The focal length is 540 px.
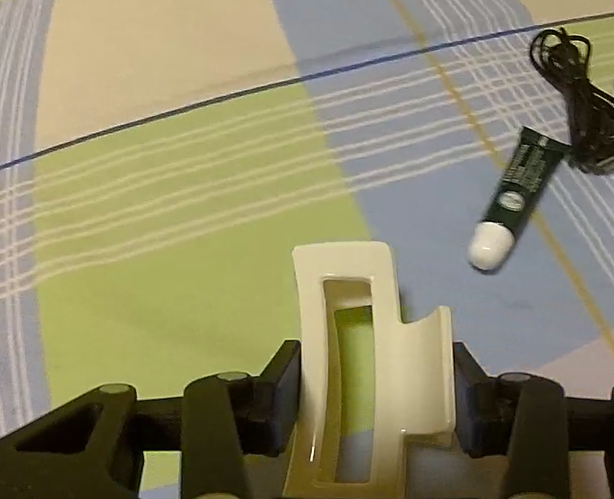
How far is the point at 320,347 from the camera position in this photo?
14.5 cm

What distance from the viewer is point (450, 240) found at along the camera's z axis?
216mm

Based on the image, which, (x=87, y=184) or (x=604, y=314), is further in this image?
(x=87, y=184)

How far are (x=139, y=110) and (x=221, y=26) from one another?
7.1 centimetres

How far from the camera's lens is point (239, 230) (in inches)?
8.85

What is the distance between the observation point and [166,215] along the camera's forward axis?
0.757 feet

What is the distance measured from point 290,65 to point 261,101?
0.028 meters

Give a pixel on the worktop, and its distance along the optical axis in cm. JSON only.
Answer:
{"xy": [154, 66], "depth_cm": 27.5}

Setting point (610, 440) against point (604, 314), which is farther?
point (604, 314)

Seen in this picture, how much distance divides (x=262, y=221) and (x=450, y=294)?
8.3 centimetres

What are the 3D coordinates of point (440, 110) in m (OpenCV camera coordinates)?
(0.064, -0.068, 0.250)

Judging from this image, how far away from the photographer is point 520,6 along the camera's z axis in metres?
0.284

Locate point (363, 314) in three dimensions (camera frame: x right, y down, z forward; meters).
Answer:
(0.018, 0.020, 0.169)

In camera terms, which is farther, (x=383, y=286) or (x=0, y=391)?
(x=0, y=391)

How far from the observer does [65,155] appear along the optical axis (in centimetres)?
25.1

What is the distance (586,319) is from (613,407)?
120 mm

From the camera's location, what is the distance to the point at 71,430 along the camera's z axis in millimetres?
88

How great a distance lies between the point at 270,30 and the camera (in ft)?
0.927
